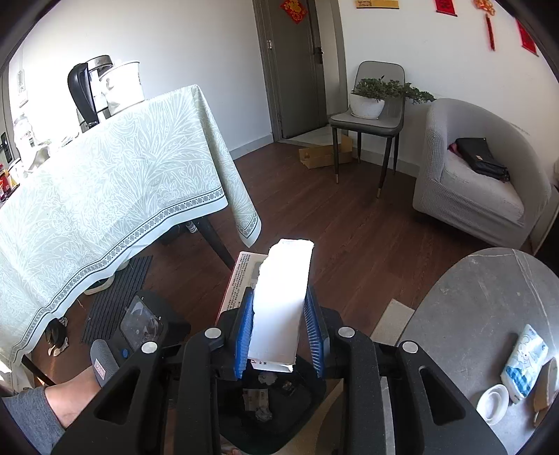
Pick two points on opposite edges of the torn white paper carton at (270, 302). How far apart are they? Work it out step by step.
Actual span ≈ 2.5 cm
Edges: (253, 300), (302, 307)
Span in pixels = √((302 - 253)² + (307 - 300)²) = 49 px
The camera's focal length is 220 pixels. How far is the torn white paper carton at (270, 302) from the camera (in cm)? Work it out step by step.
Depth = focal length · actual span / span in pixels = 220 · 2.5 / 49 = 11.2 cm
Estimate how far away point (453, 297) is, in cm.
16.2
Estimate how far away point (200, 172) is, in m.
0.41
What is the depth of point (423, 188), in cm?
80.6
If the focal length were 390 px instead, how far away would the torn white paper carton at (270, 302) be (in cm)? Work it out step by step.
Depth = focal length · actual span / span in pixels = 390 · 2.5 / 49 = 19.9 cm
